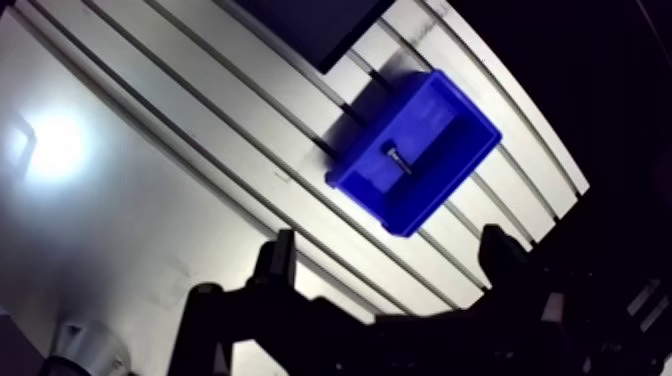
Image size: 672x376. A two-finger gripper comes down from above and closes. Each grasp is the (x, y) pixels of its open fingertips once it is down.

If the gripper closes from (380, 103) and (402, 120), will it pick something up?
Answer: Yes

